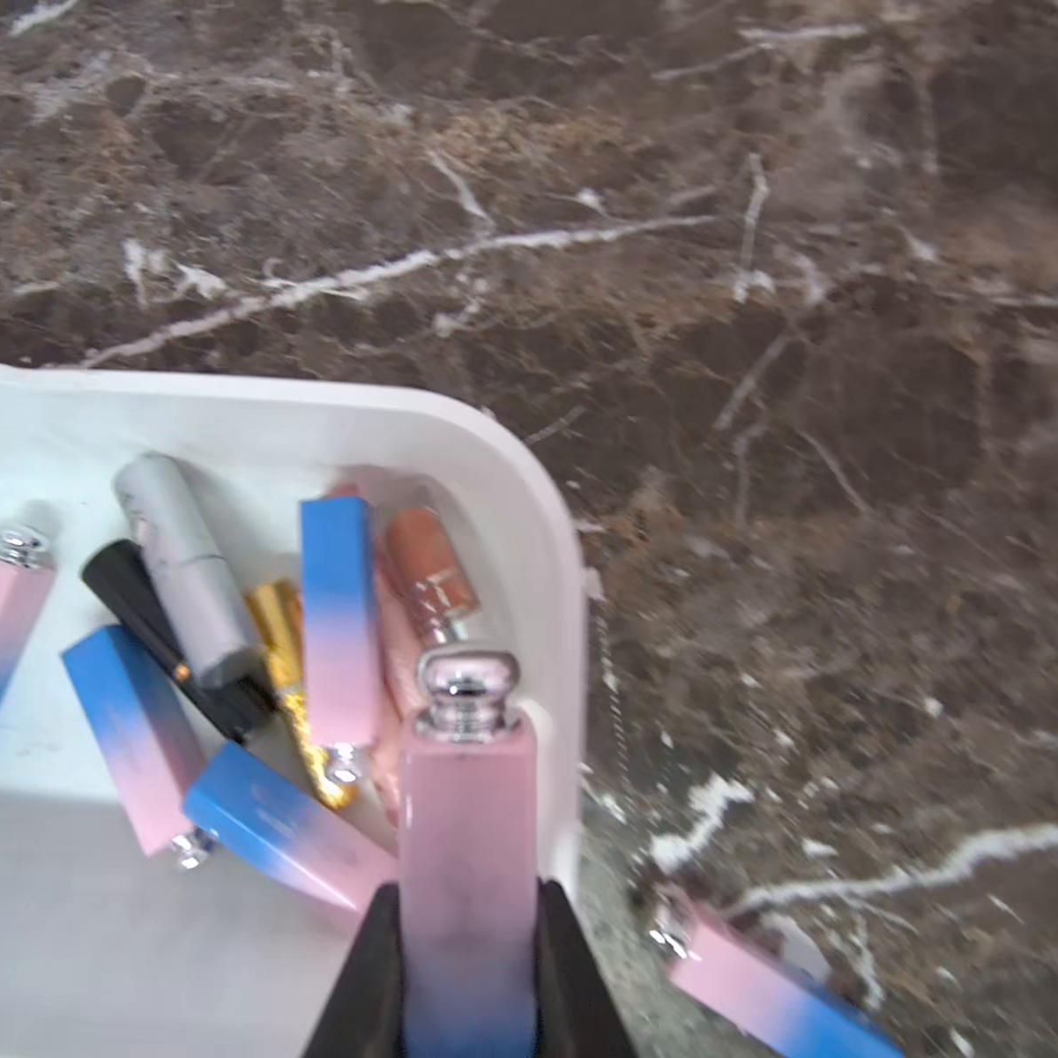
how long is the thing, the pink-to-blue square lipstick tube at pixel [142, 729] 7.8 cm
